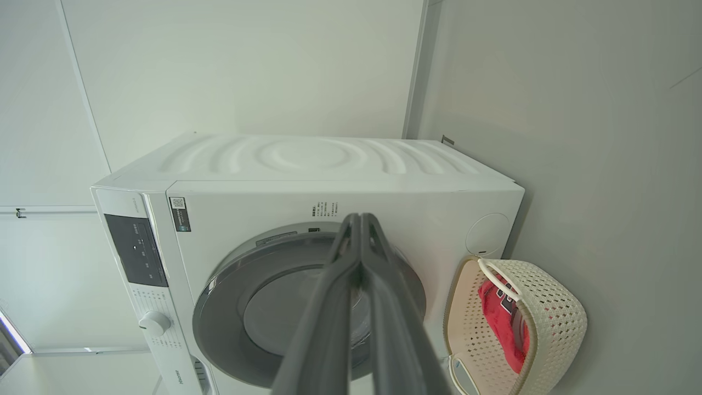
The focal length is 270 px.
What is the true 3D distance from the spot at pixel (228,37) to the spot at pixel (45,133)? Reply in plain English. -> Straight-line distance, the spot at pixel (228,37) to the spot at pixel (45,133): 19.8 inches.
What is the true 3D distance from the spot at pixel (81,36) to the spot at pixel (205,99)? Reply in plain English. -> Straight-line distance, the spot at pixel (81,36) to the spot at pixel (205,99): 11.6 inches.
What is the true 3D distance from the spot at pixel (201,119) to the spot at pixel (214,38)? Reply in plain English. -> Straight-line distance, the spot at pixel (201,119) to the spot at pixel (214,38): 8.4 inches.
